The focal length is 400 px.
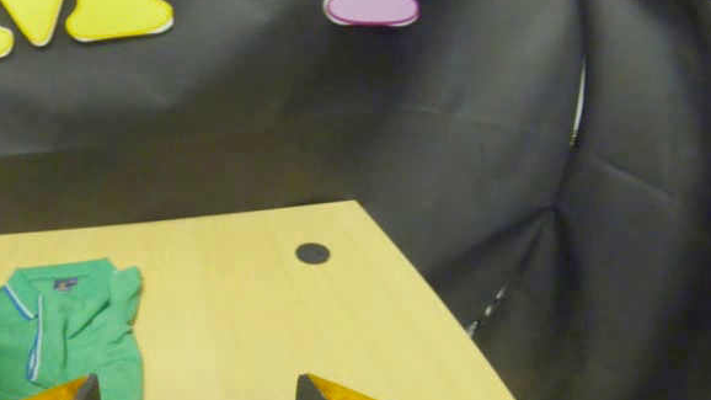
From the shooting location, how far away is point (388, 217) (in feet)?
2.48

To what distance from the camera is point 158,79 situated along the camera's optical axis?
458mm

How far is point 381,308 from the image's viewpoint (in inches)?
20.09

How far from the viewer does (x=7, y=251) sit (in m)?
0.45

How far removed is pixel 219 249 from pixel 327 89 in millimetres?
322

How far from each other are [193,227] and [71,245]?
0.21m

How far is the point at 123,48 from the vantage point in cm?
41.6

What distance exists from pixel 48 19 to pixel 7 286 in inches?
17.34

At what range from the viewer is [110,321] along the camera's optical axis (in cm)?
37.7

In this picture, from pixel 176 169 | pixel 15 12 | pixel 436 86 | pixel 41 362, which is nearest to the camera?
pixel 41 362

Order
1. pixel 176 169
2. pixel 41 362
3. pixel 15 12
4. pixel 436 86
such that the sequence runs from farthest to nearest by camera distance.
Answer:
pixel 436 86 > pixel 176 169 > pixel 15 12 > pixel 41 362

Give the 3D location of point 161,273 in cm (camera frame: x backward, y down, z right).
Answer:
(-49.5, 12.0, -26.7)

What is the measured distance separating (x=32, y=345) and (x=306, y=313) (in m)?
0.35

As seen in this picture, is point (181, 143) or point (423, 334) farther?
point (181, 143)

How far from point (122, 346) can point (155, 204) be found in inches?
12.17

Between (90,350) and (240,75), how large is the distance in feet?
1.47

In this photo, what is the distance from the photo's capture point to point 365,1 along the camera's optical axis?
1.633 ft

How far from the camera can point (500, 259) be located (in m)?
0.79

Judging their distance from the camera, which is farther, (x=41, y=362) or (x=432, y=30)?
(x=432, y=30)

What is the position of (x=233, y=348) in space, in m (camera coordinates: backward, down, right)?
(-0.403, 0.193, -0.128)

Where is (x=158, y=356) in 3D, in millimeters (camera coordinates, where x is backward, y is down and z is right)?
(-365, 202, -205)

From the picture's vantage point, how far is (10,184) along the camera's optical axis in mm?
436

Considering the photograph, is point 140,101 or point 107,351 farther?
point 140,101
